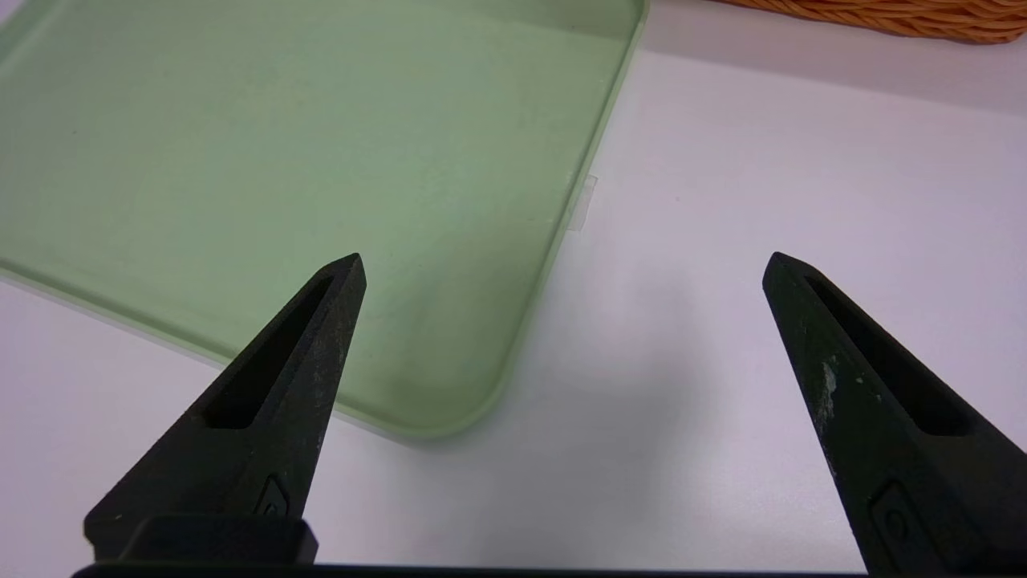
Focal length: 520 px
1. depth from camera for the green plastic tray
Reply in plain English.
Estimated at 27.5 cm.
